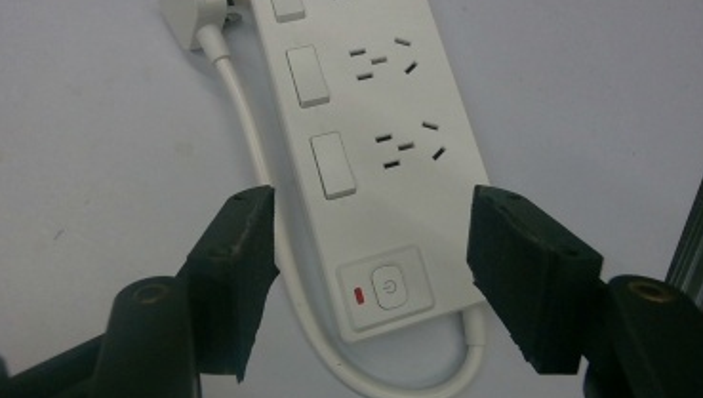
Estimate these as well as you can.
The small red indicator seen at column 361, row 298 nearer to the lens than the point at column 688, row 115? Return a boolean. True
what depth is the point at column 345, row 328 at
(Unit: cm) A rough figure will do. I'd estimate 18 cm.
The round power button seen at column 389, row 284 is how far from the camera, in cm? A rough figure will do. Roughly 18 cm from the viewpoint.
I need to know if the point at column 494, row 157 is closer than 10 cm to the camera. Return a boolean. False
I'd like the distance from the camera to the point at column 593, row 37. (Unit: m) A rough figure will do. About 0.25 m.
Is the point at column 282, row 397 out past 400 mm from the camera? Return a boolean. False
